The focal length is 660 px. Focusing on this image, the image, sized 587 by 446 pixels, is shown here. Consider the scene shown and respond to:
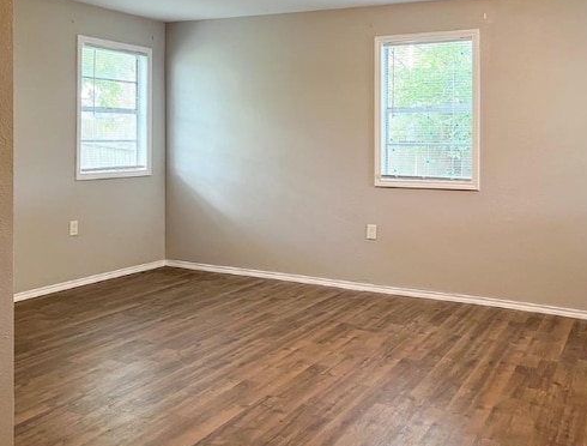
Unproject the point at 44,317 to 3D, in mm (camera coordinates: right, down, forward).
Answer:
(-1738, 659, 4655)

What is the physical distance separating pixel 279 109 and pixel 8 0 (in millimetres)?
3914

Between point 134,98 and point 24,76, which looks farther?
point 134,98

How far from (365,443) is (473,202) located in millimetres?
2829

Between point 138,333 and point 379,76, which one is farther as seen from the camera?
point 379,76

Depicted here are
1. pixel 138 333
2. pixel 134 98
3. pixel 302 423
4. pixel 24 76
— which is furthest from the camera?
pixel 134 98

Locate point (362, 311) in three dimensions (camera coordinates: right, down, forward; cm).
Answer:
(51, 65, 486)

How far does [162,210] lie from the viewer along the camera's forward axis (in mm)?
6549

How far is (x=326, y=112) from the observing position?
564 centimetres

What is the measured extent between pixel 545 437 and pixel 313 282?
325 centimetres

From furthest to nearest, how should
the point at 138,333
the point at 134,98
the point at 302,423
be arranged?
the point at 134,98 > the point at 138,333 > the point at 302,423

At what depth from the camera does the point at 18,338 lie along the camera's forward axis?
13.5ft

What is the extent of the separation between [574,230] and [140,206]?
384cm

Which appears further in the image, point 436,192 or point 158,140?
point 158,140

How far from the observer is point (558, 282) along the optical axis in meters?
4.75

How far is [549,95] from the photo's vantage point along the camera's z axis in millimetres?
4683

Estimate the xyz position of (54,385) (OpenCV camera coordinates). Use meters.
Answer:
(-1.19, 0.81, 3.30)

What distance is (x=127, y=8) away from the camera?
5711mm

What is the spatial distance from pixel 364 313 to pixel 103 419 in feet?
7.65

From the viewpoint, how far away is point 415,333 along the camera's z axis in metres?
4.25

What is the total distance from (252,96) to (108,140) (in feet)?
4.42

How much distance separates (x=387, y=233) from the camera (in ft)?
17.8

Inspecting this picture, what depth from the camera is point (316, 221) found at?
578cm
